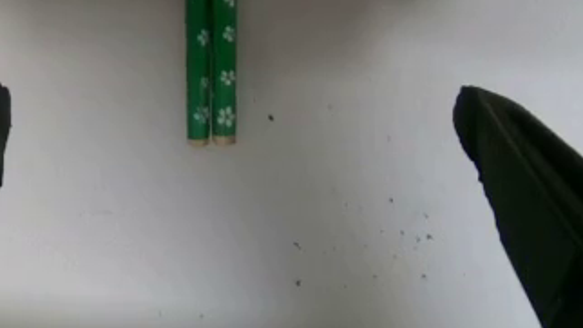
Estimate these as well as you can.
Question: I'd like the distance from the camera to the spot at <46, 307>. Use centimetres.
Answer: 20.5 centimetres

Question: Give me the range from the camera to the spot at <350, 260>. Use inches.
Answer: 7.9 inches

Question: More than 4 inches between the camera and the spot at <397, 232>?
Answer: yes

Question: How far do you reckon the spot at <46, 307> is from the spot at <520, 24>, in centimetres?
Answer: 17.8 centimetres

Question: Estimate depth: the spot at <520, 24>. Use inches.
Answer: 6.8 inches

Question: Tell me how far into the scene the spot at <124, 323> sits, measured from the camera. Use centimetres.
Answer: 20.9 centimetres

